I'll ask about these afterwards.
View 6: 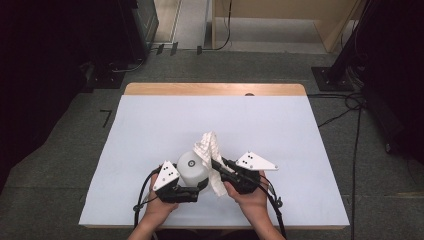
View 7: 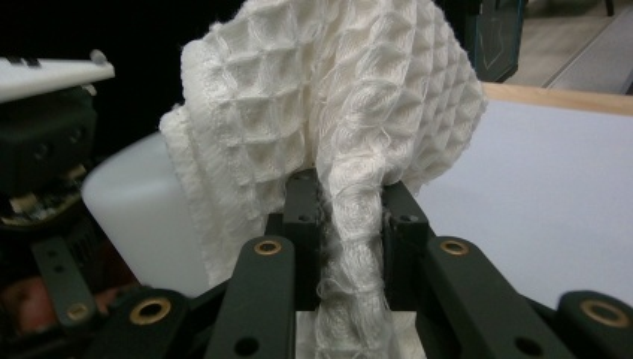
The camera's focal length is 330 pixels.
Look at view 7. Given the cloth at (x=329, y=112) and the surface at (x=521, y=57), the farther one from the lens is the surface at (x=521, y=57).
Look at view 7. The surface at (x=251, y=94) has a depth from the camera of 0.09 m.
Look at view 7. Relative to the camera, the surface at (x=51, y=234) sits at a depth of 0.13 m.
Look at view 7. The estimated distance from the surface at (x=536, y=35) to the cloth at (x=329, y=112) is 2.89 m.
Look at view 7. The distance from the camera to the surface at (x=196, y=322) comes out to 0.06 m.
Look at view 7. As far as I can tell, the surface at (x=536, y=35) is 2.30 m from the camera.
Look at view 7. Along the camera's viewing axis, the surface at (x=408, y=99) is 0.09 m out.
